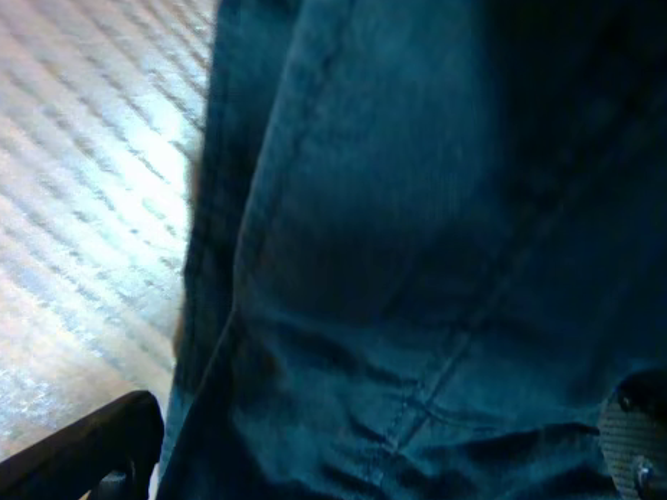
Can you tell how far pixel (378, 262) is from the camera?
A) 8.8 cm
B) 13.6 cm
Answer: A)
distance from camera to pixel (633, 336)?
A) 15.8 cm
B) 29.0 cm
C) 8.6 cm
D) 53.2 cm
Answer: C)
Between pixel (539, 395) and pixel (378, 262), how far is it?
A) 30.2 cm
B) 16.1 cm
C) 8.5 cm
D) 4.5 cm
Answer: D)
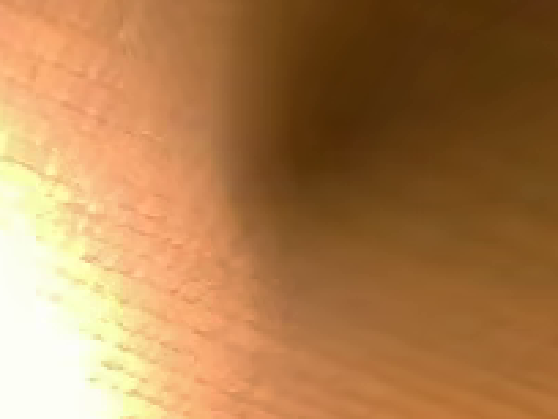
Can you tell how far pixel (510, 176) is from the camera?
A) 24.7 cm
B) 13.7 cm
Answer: B)
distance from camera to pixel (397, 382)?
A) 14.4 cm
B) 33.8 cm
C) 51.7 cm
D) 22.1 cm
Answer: A)
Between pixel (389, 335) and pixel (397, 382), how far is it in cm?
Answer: 0.8 cm
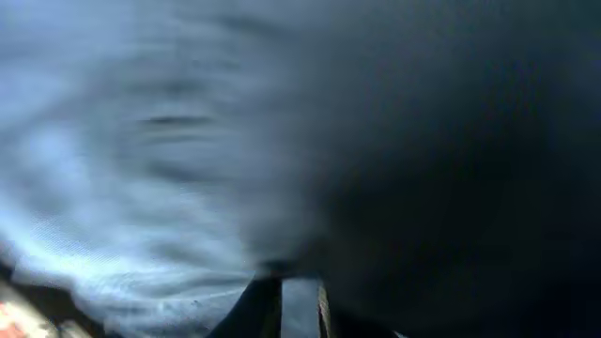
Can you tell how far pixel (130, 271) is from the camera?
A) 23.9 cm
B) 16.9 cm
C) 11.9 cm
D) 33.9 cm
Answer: B)
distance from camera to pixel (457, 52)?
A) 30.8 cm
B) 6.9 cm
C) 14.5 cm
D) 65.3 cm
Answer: B)
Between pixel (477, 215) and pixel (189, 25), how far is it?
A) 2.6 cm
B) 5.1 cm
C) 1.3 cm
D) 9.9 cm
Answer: D)
